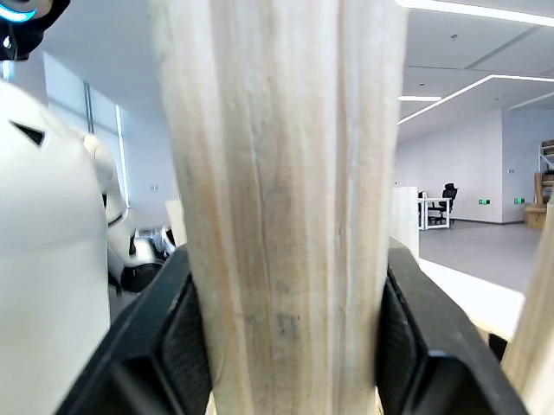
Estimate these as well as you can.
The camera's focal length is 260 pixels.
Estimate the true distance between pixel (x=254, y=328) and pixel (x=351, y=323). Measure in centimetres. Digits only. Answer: 2.3
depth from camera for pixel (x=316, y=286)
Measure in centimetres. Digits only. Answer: 5.9
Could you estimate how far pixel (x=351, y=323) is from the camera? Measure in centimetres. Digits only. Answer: 6.2
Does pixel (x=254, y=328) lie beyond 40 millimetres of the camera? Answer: yes
